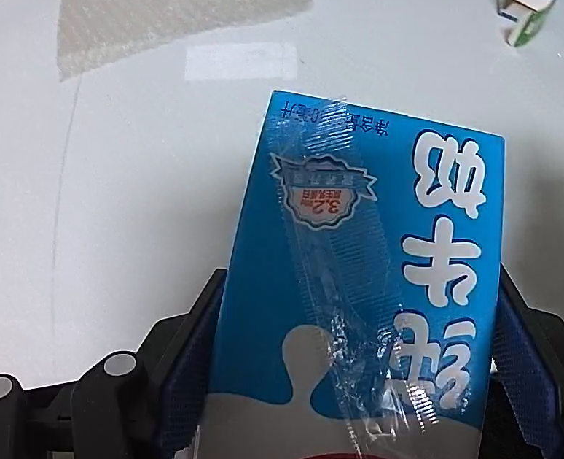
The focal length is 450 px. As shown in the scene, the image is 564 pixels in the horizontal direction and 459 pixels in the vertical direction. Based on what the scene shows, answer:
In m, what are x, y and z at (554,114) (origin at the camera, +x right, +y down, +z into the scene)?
(0.225, -0.092, 0.313)

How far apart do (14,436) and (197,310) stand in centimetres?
4.9

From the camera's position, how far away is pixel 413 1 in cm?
35.4

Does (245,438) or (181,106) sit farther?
(181,106)

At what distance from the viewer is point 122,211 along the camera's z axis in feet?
0.89

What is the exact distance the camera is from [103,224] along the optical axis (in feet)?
0.87

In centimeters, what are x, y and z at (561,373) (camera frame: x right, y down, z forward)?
(4.9, 2.8, 6.8)

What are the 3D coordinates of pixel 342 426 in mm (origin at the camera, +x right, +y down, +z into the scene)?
(11, 42, 89)

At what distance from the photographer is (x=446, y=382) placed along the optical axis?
9.0 centimetres

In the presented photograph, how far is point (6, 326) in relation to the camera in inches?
9.41

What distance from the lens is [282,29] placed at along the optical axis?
33.1cm

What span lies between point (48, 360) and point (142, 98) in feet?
0.61

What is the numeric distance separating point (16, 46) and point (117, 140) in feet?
0.51

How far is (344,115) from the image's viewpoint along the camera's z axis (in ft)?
0.35

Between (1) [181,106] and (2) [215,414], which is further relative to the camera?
(1) [181,106]

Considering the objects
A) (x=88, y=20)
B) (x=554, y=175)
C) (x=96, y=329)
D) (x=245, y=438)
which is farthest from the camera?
(x=88, y=20)

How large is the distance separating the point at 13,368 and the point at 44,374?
0.91 inches

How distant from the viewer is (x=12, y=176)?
275mm

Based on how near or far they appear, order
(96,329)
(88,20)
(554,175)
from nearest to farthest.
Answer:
(96,329) → (554,175) → (88,20)

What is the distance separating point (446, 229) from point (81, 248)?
0.753ft

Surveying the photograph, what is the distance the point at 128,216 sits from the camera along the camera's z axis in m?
0.27

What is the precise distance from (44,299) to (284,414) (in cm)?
21.5
